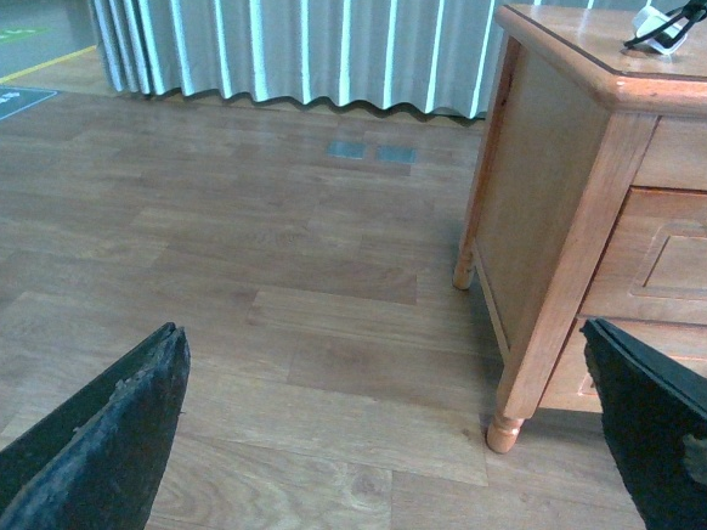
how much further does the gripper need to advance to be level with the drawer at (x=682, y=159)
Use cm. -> Roughly 30.2 centimetres ahead of the tips.
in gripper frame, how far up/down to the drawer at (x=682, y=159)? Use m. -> It's 0.071 metres down in the gripper's frame.
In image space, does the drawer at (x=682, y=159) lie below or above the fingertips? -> The drawer at (x=682, y=159) appears above the fingertips in the 2D image.
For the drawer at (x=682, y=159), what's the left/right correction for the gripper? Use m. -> Best guess: 0.281 metres to the right.
